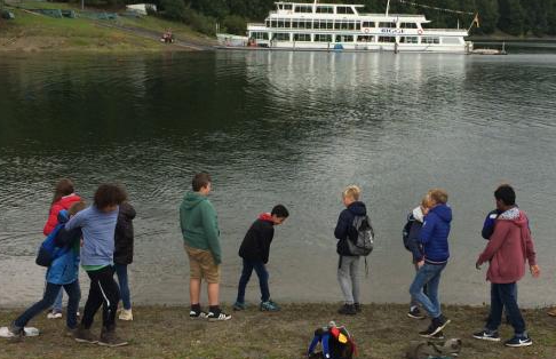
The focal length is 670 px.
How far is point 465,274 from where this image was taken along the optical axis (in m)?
14.8

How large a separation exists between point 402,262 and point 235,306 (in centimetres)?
500

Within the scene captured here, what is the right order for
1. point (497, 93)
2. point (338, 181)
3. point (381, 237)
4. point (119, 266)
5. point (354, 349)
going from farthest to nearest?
1. point (497, 93)
2. point (338, 181)
3. point (381, 237)
4. point (119, 266)
5. point (354, 349)

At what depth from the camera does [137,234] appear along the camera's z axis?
1774cm

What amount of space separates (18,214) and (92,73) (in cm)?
4279

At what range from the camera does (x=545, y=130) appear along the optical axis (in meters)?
35.6

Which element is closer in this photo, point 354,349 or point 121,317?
point 354,349

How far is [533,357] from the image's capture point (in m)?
9.46

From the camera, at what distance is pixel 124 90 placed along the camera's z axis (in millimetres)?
48837

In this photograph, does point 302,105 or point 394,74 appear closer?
point 302,105

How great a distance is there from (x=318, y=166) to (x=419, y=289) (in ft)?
52.2

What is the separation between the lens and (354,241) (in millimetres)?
11205

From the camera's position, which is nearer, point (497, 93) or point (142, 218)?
point (142, 218)

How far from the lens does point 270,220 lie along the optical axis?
11625mm

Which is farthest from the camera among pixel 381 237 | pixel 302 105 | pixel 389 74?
pixel 389 74

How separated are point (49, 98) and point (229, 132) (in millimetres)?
15694

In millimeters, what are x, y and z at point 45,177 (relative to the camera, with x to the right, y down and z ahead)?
(-7897, -102, 23783)

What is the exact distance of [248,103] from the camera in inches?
1762

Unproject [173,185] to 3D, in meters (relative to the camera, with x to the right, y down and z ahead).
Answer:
(-3.45, 0.18, 22.81)

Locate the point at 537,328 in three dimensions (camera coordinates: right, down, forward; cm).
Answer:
(432, 249, 1092)

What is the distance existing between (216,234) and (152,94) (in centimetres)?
3809

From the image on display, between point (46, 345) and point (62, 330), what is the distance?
2.29 ft

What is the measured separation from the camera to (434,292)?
11.0m
